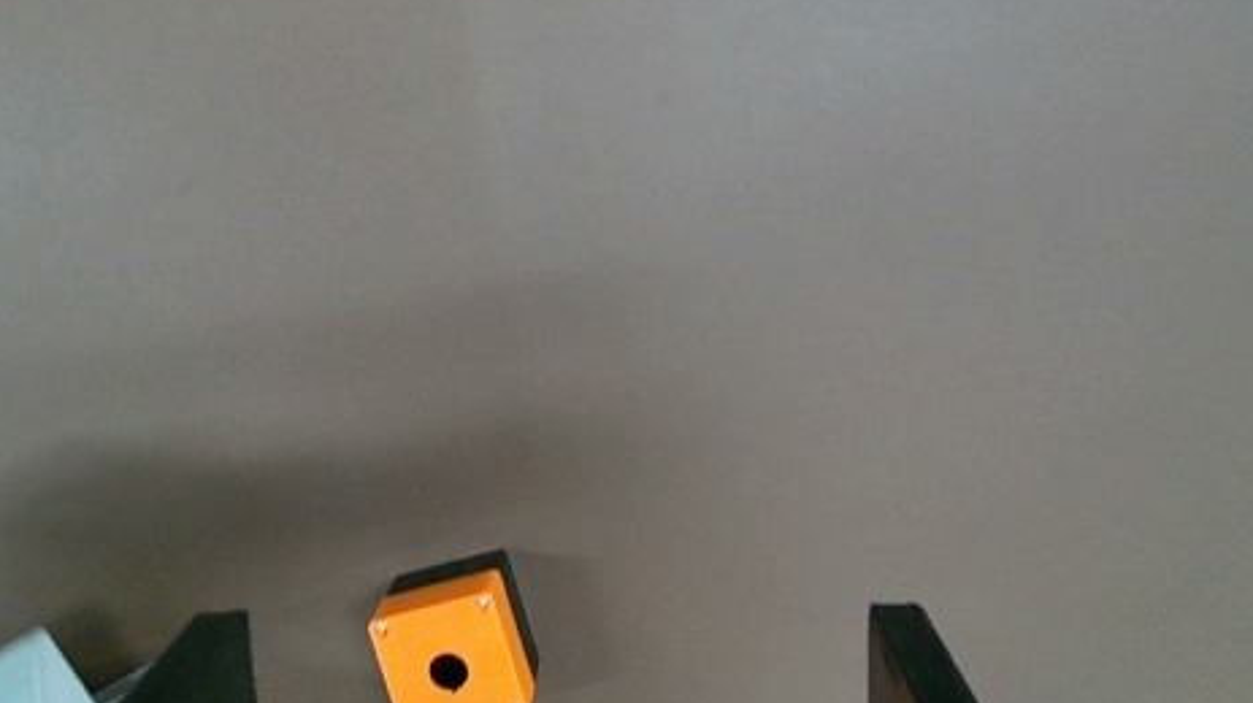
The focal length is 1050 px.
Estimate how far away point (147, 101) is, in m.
0.608
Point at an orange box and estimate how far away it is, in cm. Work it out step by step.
Position in the image: (458, 661)
Edges: (382, 671), (528, 631)
Size in pixels = √((528 - 382)² + (671 - 631)²) = 151 px
Actual size ≈ 8.3 cm
Depth = focal length · actual size / size in pixels = 1050 · 8.3 / 151 = 57.7 cm
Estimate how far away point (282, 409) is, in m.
0.627
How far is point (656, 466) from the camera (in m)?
0.625
